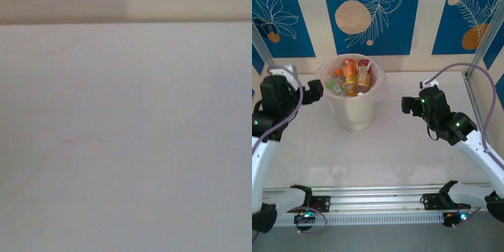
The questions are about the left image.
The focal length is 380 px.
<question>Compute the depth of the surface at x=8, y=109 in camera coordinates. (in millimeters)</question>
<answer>520 millimeters from the camera.</answer>
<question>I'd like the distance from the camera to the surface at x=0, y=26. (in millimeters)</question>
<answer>Close to 618 millimeters.</answer>
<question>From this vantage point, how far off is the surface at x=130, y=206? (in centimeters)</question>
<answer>The surface at x=130, y=206 sits about 44.0 centimeters away.</answer>
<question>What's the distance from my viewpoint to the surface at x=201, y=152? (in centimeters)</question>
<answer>I'd estimate 48.1 centimeters.</answer>
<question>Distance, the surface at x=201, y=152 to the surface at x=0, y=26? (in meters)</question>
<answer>I'd say 0.390 meters.</answer>
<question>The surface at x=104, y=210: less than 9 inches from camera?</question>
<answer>Nope.</answer>
